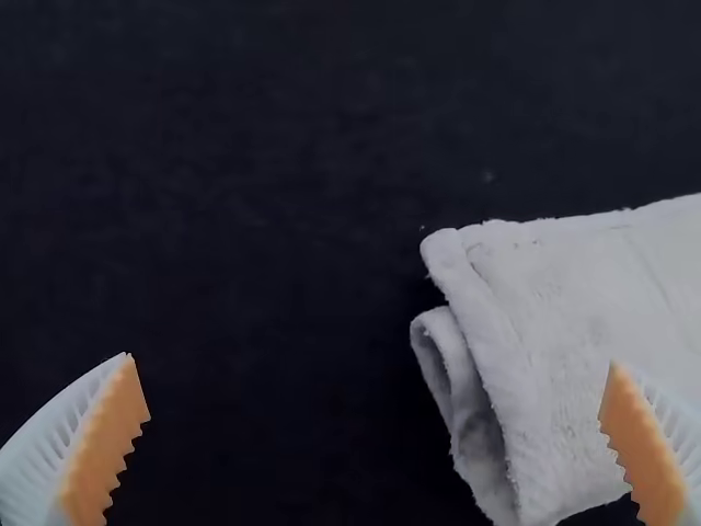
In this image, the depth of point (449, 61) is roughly 9.7 inches.
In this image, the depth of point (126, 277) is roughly 7.3 inches.
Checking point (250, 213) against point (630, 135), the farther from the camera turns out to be point (630, 135).
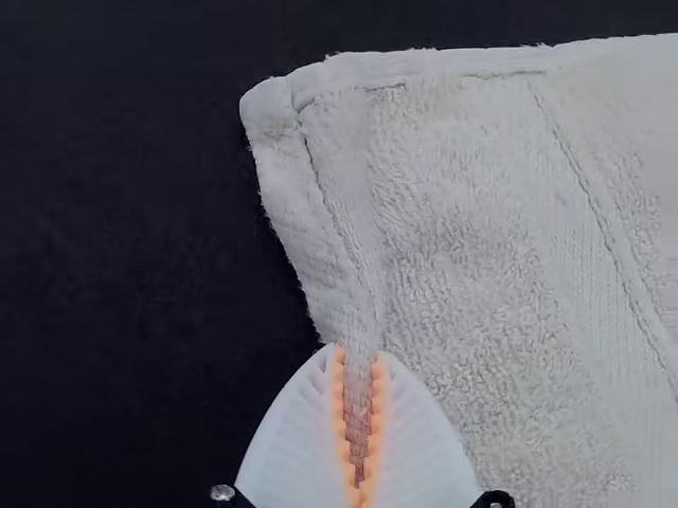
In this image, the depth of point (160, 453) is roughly 4.2 inches.
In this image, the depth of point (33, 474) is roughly 3.9 inches.
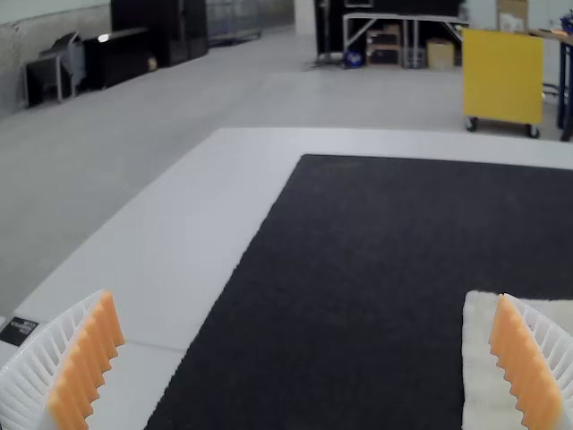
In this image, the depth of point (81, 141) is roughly 161.6 inches.
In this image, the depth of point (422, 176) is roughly 31.2 inches.
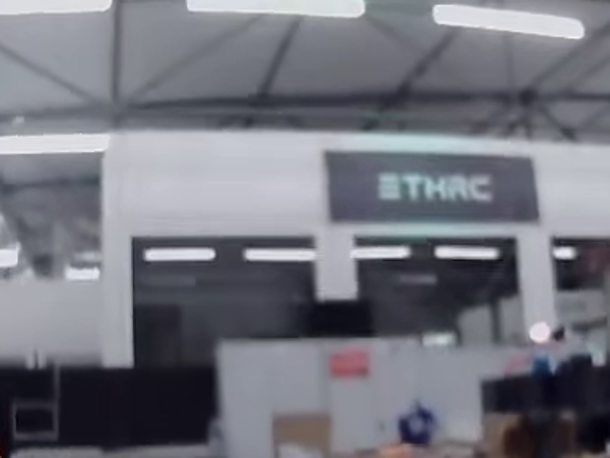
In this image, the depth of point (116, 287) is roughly 264.8 inches.
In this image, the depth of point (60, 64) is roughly 240.1 inches.
